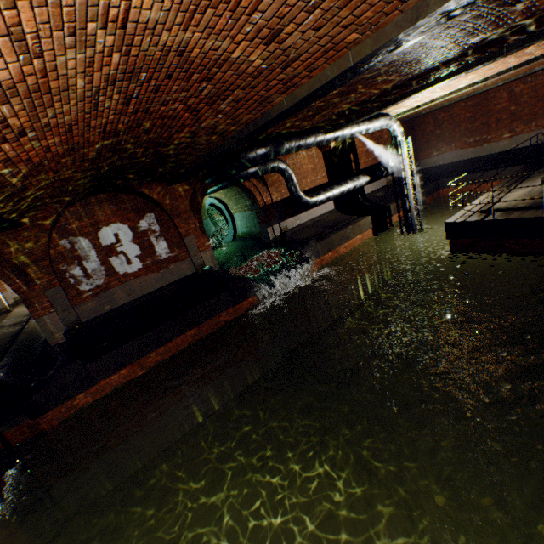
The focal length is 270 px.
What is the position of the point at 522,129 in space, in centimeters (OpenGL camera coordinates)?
(1511, 860, -1642)

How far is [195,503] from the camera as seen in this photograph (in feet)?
27.8

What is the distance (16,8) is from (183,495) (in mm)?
11373

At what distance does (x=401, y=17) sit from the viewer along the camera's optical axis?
8.61 feet

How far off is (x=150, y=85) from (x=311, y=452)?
34.3 ft

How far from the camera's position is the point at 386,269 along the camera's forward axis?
54.3 ft

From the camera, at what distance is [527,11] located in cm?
454

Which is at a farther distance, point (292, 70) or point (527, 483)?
point (527, 483)

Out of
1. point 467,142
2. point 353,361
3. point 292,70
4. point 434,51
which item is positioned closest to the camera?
point 292,70

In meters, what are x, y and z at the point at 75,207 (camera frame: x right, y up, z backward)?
(-6.89, 2.25, -9.52)

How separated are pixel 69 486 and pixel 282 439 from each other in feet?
22.4

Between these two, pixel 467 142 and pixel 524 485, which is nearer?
pixel 524 485

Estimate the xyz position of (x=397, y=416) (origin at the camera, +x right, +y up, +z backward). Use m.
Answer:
(4.36, -5.04, -9.46)

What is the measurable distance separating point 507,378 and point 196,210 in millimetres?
13205

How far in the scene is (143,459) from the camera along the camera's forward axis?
370 inches

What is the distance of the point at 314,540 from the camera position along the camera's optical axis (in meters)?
7.02

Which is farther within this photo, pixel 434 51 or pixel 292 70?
pixel 434 51

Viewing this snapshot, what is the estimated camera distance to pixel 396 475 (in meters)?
7.69

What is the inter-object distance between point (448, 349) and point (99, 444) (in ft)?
42.7

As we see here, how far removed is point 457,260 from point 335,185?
6.16 meters

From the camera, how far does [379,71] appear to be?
18.8 ft

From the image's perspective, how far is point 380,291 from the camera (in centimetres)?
1606

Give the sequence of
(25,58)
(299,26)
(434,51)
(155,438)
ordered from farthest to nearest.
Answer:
(155,438), (434,51), (299,26), (25,58)
